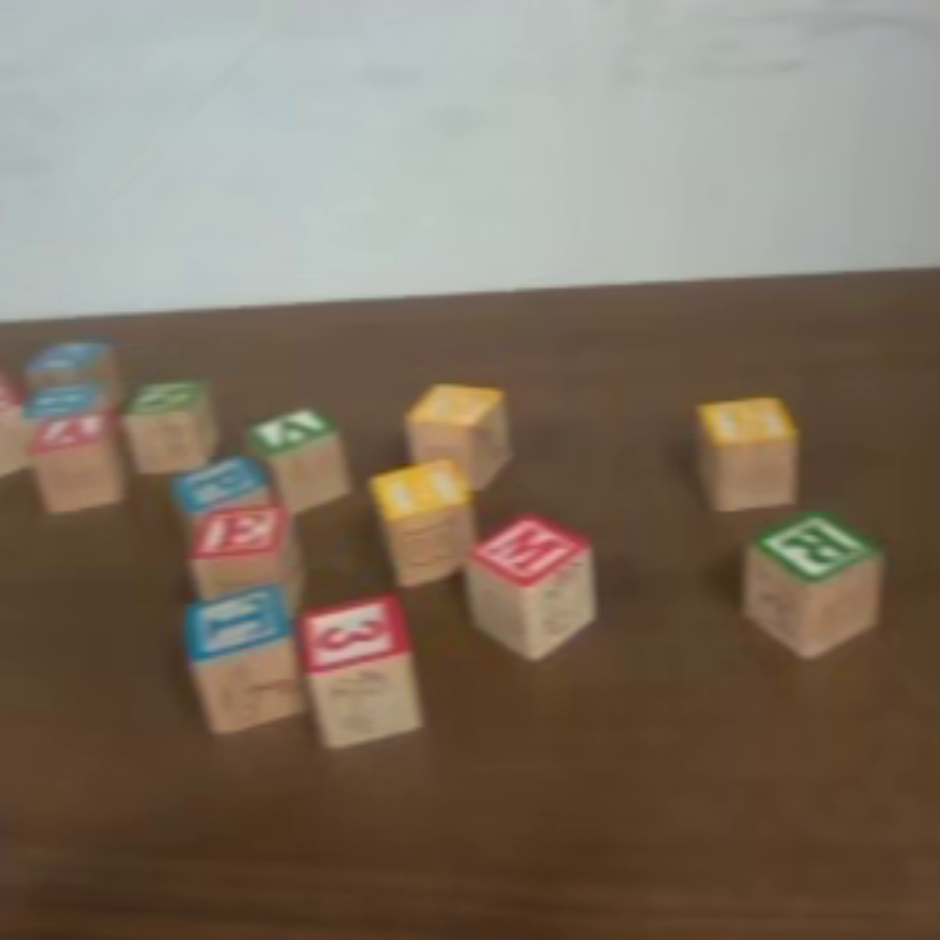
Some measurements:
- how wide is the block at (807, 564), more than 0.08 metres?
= No
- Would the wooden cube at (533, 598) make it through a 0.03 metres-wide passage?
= No
